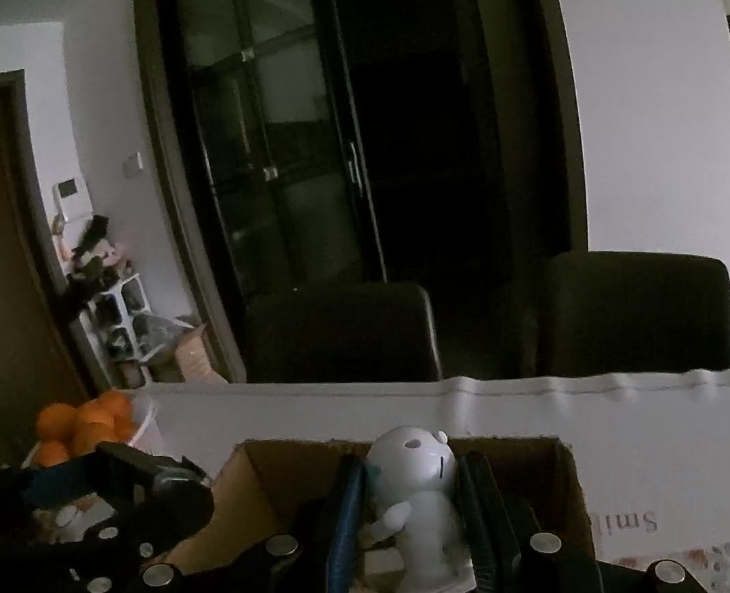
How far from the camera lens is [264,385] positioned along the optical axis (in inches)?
26.61

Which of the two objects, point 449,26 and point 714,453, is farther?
point 449,26

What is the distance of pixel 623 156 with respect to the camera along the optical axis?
3.442 feet

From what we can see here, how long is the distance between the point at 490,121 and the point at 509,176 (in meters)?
0.208

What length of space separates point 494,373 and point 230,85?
1591mm

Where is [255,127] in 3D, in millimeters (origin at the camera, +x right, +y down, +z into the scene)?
(-430, -658, 1490)

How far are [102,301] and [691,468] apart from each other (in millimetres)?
2070

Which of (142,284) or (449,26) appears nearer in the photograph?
(449,26)

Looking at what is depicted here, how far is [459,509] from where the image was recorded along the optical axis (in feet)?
0.327

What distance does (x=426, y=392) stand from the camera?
0.560m

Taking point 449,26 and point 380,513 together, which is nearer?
point 380,513

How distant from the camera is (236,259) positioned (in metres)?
1.738

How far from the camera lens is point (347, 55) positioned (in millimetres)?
1317

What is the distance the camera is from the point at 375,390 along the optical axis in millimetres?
592

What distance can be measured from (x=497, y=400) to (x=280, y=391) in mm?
337

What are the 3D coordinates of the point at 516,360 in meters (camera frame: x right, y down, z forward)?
(0.617, 0.254, 1.610)

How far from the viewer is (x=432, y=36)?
125.1 cm

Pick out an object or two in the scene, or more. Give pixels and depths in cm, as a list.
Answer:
- small white figurine (421,518): 9.7 cm
